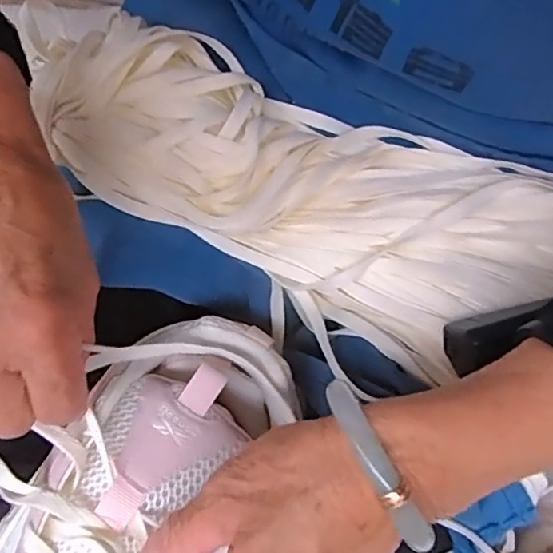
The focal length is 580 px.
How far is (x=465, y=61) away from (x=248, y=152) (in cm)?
11.2

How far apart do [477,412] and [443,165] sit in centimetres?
16.8

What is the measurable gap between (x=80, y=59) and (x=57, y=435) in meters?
0.200

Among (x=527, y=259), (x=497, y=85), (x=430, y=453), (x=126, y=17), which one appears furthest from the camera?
(x=126, y=17)

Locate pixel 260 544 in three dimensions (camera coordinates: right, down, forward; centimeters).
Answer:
(-0.6, 9.0, 19.4)

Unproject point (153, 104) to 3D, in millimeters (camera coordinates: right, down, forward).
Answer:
(-67, -93, 309)

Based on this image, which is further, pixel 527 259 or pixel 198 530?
pixel 527 259

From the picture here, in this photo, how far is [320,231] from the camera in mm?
316

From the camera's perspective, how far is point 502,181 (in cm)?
31.0

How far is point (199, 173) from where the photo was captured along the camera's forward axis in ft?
0.987

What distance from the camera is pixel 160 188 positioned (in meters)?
0.306

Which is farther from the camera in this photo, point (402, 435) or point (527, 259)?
point (527, 259)

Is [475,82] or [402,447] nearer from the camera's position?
[402,447]

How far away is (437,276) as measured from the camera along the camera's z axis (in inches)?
11.88

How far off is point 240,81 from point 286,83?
27mm

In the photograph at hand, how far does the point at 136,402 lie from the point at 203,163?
0.415 feet

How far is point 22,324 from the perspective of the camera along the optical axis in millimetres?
195

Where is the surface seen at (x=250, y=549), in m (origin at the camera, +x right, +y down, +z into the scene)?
(-0.009, 0.092, 0.195)

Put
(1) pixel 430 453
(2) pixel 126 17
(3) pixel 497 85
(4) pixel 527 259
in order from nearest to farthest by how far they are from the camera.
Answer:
(1) pixel 430 453 → (3) pixel 497 85 → (4) pixel 527 259 → (2) pixel 126 17

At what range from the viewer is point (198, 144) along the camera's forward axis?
303 millimetres

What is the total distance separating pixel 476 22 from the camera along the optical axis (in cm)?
24.0

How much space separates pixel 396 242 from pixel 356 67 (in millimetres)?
92

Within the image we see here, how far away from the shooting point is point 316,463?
0.199 m
